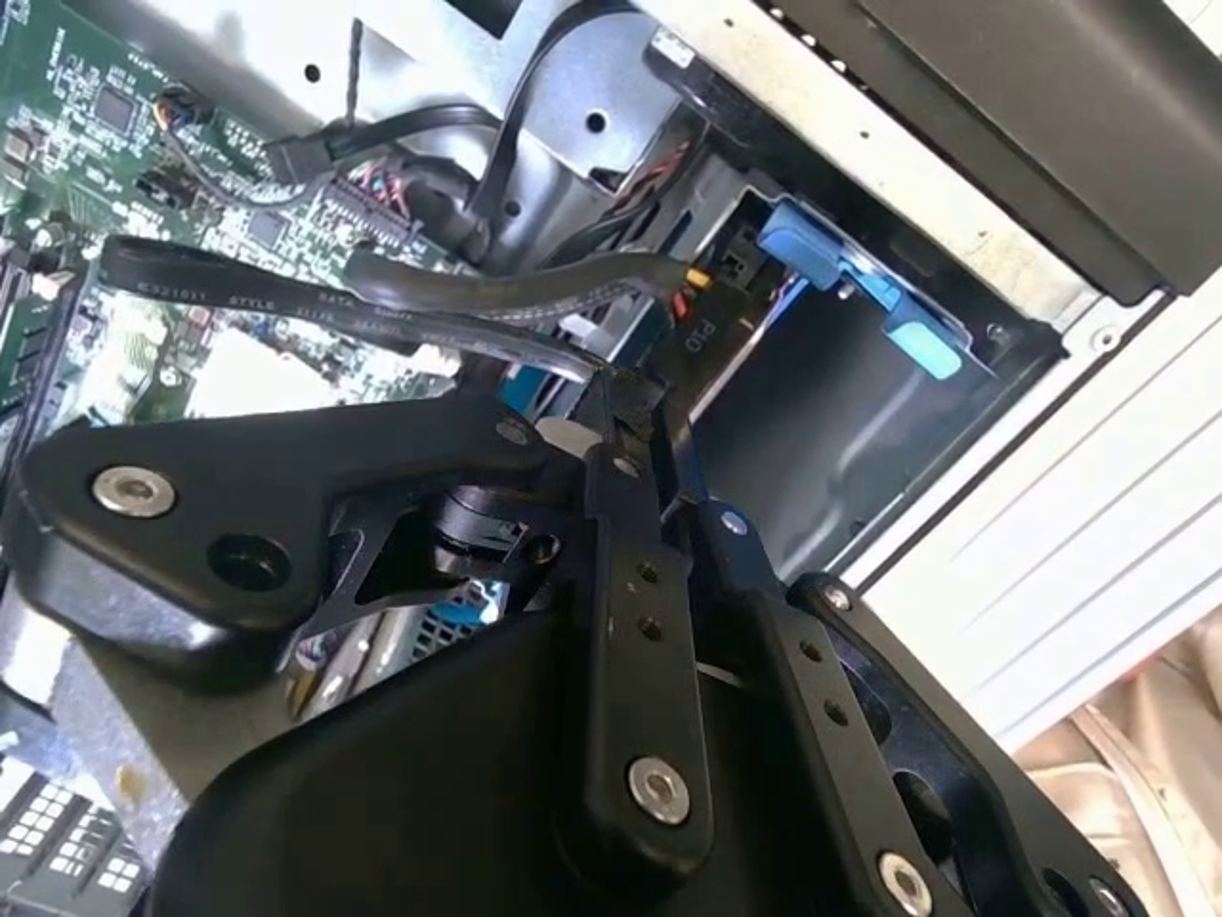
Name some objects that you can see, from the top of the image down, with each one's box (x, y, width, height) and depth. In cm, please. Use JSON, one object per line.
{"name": "green circuit board", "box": [0, 0, 458, 424], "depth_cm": 26.6}
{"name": "blue plastic latch", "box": [758, 203, 86, 87], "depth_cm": 13.8}
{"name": "blue plastic latch", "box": [882, 292, 82, 88], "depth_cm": 14.6}
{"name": "beige fabric", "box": [1018, 611, 204, 306], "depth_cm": 57.1}

